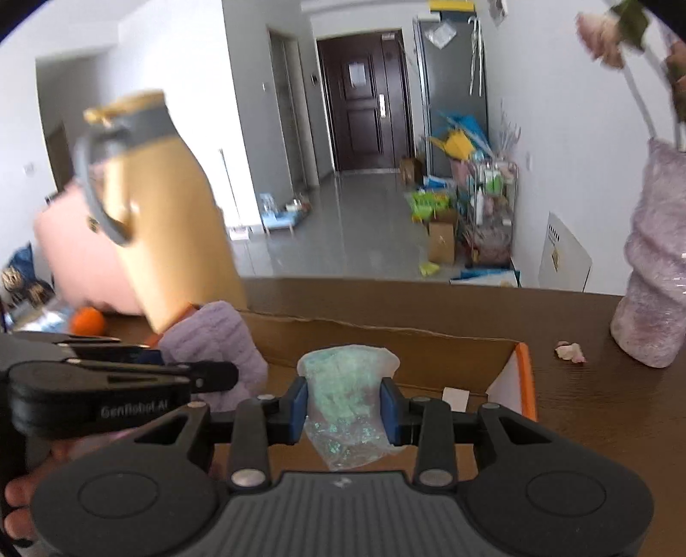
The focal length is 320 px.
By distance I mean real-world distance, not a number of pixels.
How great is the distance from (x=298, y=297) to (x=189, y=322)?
241 mm

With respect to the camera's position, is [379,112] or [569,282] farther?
[379,112]

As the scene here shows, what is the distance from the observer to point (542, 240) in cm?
114.6

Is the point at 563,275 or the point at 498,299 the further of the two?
the point at 563,275

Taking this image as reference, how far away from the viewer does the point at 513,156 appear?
1485 millimetres

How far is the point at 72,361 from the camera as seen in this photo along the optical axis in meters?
0.113

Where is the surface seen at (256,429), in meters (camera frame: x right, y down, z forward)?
(-0.023, 0.031, 0.076)

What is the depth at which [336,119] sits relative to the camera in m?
3.798

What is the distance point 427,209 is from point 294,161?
5.725 feet

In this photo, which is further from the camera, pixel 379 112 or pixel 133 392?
pixel 379 112

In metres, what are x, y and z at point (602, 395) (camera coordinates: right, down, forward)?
(0.252, 0.084, 0.227)

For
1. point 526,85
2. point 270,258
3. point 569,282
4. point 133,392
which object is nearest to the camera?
point 133,392

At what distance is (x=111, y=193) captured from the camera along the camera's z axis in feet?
0.781

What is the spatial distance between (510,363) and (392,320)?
6.50 inches

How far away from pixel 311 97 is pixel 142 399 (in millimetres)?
4238

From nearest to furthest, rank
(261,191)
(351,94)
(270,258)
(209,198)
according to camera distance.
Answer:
1. (209,198)
2. (270,258)
3. (261,191)
4. (351,94)

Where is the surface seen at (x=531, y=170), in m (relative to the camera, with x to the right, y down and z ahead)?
(0.888, -0.665, 1.229)

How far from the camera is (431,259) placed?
74.53 inches

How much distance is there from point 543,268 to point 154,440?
4.467ft

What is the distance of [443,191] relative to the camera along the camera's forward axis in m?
2.315

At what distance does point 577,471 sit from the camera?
4.9 cm

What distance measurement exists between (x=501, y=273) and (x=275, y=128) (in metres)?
2.541

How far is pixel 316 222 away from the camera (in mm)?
2813
